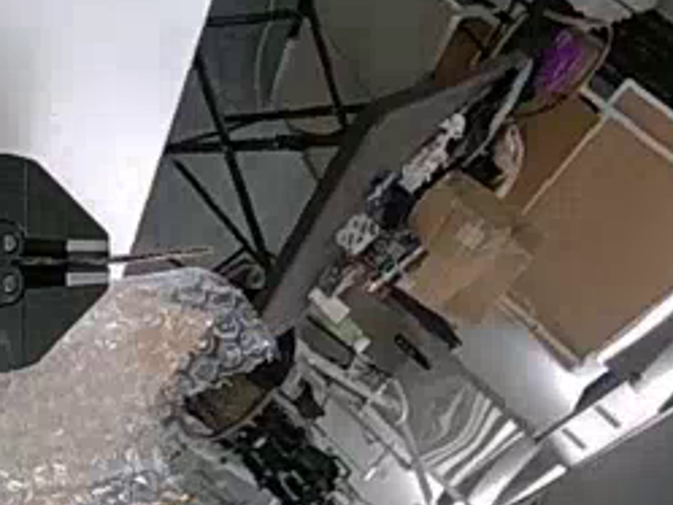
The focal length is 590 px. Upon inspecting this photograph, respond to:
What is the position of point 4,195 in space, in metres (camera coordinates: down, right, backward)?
(-0.013, -0.076, -0.134)

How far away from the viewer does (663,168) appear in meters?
2.63

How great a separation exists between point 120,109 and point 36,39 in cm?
8.5

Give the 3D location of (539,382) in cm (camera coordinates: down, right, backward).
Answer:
(103.8, 161.8, -462.4)

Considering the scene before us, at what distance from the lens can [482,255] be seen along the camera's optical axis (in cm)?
149.6

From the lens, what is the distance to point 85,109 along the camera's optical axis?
366 mm

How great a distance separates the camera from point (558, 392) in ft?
15.16

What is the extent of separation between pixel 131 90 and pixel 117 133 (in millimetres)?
34

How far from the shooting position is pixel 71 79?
1.123 ft

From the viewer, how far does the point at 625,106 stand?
2626 millimetres

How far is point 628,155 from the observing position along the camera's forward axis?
2682mm

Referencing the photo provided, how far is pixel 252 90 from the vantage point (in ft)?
6.71

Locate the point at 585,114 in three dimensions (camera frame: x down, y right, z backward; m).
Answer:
(-0.637, 1.148, -2.687)

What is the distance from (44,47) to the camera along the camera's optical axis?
31.3cm

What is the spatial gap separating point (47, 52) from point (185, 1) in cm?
9.4
